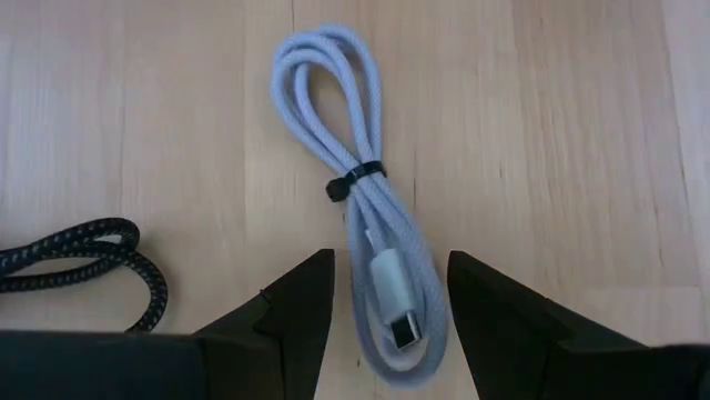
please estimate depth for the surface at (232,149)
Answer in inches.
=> 5.1 inches
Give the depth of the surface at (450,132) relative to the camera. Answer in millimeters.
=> 128 millimeters
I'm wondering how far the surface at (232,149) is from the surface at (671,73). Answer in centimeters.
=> 16.2 centimeters
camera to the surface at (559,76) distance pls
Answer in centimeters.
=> 13.0 centimeters
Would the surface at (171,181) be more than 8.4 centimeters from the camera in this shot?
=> yes
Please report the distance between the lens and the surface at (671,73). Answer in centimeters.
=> 13.0 centimeters
